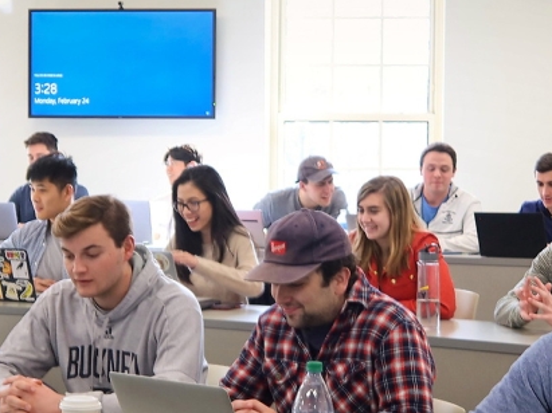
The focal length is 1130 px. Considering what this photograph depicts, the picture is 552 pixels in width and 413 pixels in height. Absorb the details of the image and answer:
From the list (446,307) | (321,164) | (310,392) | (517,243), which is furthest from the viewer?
(321,164)

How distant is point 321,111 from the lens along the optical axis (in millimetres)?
8269

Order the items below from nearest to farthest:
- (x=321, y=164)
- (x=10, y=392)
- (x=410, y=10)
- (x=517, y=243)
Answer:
(x=10, y=392), (x=517, y=243), (x=321, y=164), (x=410, y=10)

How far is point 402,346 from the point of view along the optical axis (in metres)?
2.31

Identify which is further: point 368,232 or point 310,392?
point 368,232

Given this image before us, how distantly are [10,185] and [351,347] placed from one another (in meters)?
6.55

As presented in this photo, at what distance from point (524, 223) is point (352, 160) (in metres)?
2.90

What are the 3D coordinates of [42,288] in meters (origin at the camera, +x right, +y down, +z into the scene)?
(-0.96, 0.35, 4.77)

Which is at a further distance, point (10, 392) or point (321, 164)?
point (321, 164)

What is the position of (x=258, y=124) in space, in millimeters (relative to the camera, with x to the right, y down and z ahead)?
(-117, -582, 8138)

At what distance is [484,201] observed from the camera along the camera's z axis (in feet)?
25.9

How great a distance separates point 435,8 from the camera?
8087 millimetres

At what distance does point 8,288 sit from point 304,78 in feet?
13.4

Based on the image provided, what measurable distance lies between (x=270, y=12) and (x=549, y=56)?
6.57 feet

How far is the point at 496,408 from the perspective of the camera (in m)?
2.13

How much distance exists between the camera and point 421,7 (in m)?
8.12

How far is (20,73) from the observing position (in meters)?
8.49

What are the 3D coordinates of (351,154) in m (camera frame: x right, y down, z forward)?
(0.55, -0.37, 8.25)

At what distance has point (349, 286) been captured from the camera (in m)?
2.41

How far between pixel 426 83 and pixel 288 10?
1126 mm

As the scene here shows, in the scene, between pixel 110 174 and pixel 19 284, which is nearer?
pixel 19 284

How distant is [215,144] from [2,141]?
162 centimetres

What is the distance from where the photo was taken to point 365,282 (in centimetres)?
244
